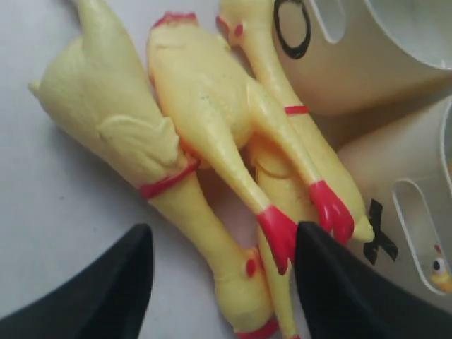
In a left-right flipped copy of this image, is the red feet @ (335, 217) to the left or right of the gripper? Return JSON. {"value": "left"}
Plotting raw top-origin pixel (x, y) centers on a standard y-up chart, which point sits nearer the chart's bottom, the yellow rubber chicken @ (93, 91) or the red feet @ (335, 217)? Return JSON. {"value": "the yellow rubber chicken"}
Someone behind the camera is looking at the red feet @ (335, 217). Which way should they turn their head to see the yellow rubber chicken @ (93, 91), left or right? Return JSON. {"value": "left"}
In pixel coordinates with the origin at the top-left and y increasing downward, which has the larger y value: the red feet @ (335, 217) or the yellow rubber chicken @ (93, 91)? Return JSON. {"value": "the red feet"}
